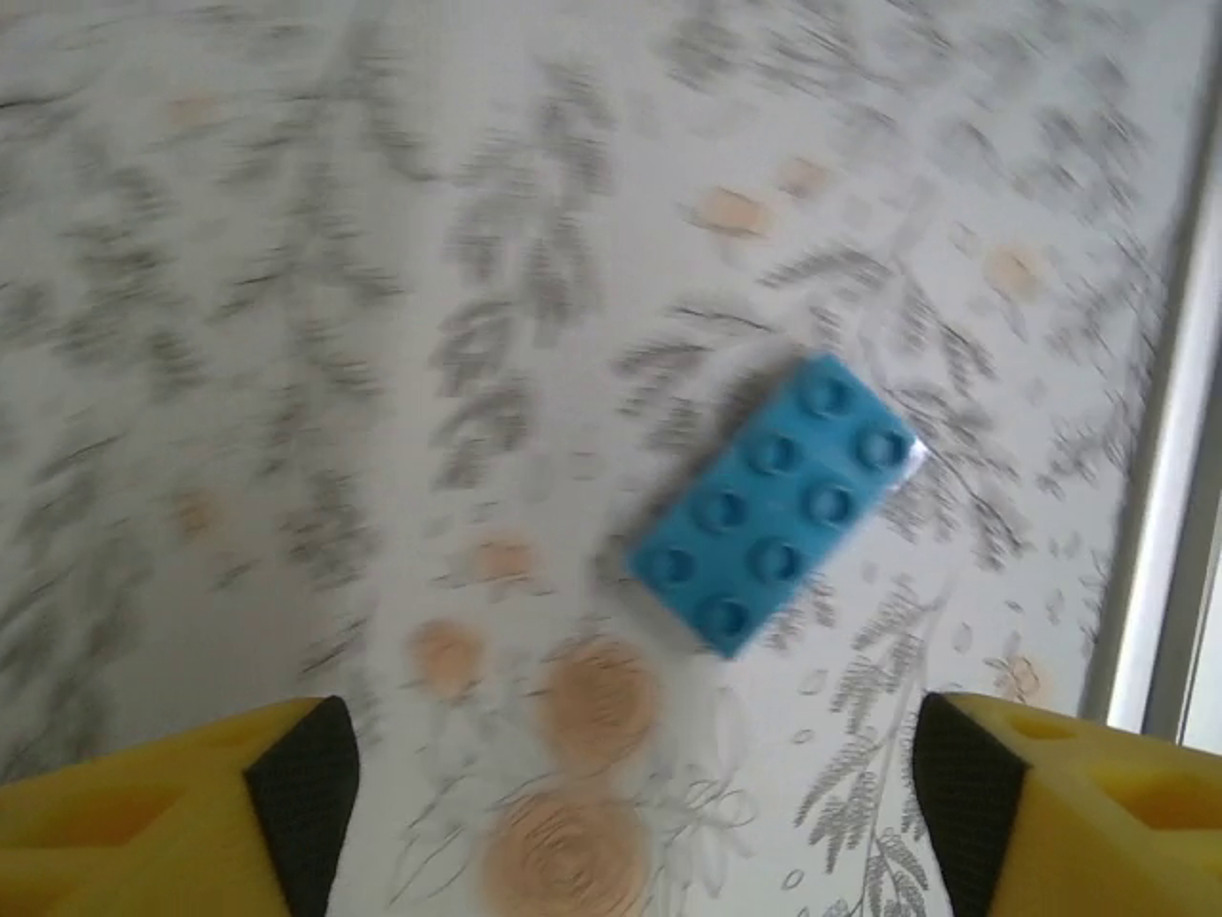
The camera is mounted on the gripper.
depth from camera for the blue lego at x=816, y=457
roughly 15.7cm
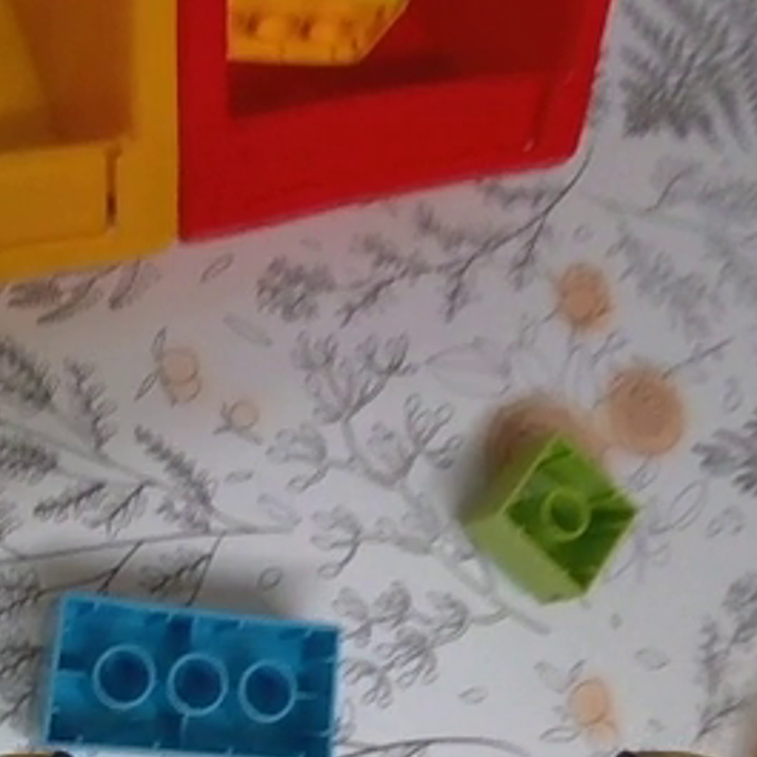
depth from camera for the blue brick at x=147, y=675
roughly 23.7cm
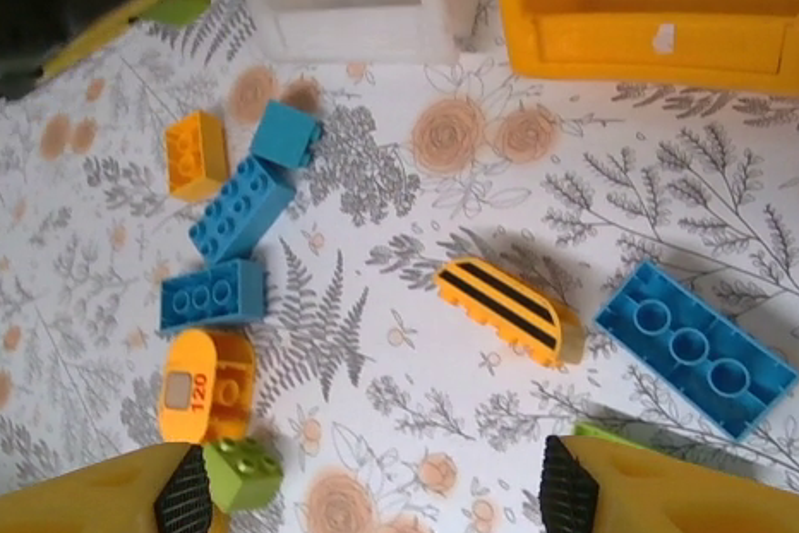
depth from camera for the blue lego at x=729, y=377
roughly 23.0cm
